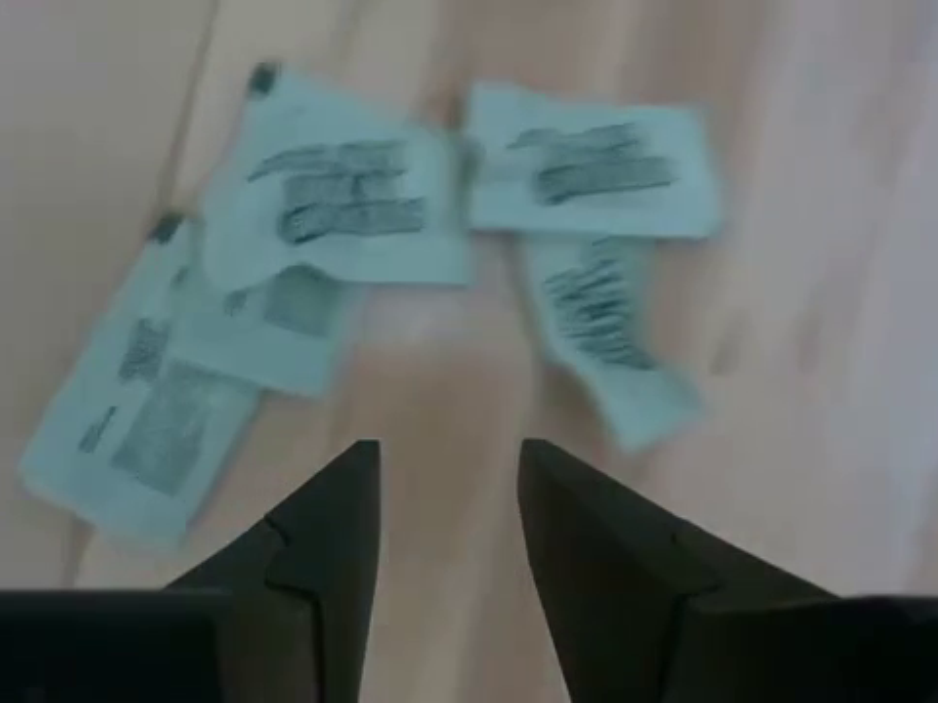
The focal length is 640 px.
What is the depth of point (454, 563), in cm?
14.8
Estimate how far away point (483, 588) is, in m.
0.15
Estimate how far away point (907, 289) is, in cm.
17.3
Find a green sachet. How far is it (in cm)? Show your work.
Position in the image: (587, 276)
Opposite edges: (581, 241), (644, 448)
Size in the image = sqrt((644 - 581)^2 + (448 - 241)^2) = 216 px
Real size ≈ 5.0 cm
Distance from the camera = focal length * real size / size in the image = 640 * 5.0 / 216 = 14.8 cm
